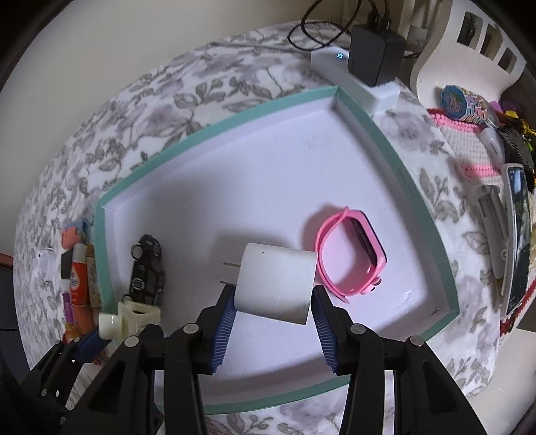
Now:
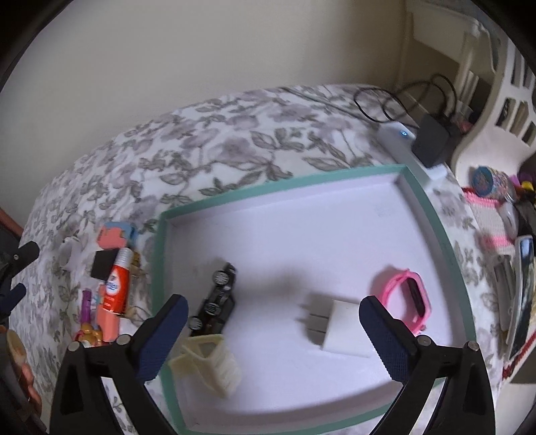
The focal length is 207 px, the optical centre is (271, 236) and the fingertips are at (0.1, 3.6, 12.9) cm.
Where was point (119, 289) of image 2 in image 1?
[79, 283]
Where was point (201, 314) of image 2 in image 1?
[131, 291]
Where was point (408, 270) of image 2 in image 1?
[346, 208]
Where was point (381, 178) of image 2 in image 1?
[311, 105]
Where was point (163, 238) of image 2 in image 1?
[103, 223]
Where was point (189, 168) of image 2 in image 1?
[121, 150]
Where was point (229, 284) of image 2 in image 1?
[145, 256]
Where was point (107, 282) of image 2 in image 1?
[71, 280]
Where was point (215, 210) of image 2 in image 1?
[140, 183]
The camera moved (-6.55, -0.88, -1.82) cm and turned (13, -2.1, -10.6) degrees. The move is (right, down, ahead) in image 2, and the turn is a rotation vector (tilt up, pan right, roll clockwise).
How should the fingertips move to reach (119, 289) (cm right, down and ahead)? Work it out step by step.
Same point in image 1: (79, 283)
Lens distortion: too large to triangulate
Depth ≈ 17.2 cm
Right of the camera ≈ -16.3 cm
Down from the camera ≈ 5.7 cm
From the fingertips = (right, down, depth) - fingertips = (-16.3, 5.7, 17.2) - (0.1, 3.6, 12.9) = (-16.4, 2.1, 4.3) cm
Between the fingers? no
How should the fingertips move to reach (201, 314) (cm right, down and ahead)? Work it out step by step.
Same point in image 1: (131, 291)
Lens distortion: too large to triangulate
Depth ≈ 15.1 cm
Right of the camera ≈ -5.7 cm
Down from the camera ≈ 6.3 cm
From the fingertips = (right, down, depth) - fingertips = (-5.7, 6.3, 15.1) - (0.1, 3.6, 12.9) = (-5.8, 2.7, 2.2) cm
Between the fingers? no
